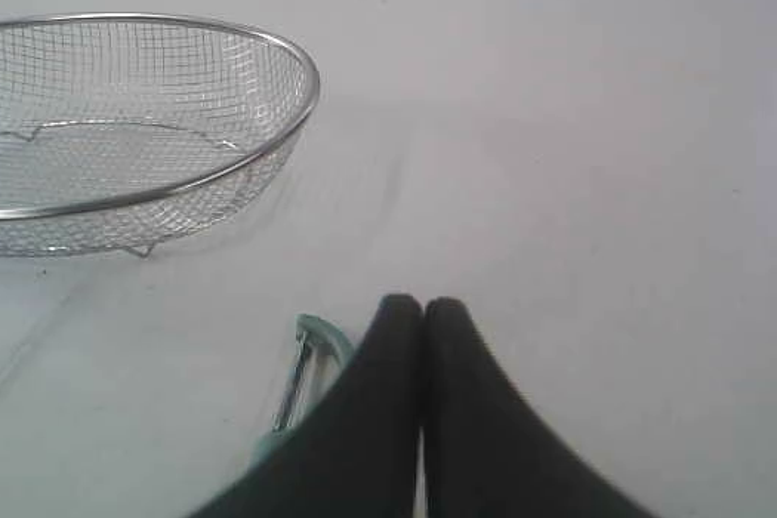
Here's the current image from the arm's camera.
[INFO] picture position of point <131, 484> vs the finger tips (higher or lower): lower
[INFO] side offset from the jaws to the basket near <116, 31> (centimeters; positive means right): -20.0
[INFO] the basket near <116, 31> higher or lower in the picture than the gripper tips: higher
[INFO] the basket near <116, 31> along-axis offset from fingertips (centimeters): 39.3
